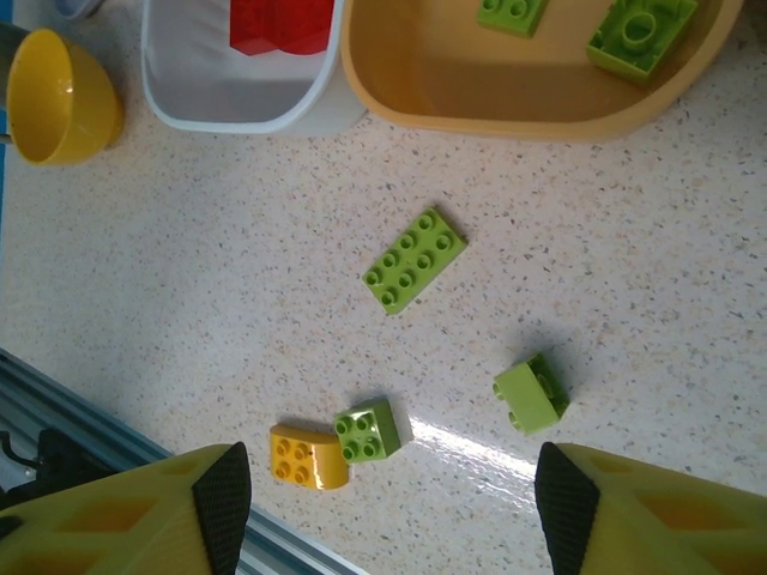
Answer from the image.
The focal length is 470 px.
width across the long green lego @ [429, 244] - 3 centimetres
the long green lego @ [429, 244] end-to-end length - 6 centimetres
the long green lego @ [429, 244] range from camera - 27 centimetres
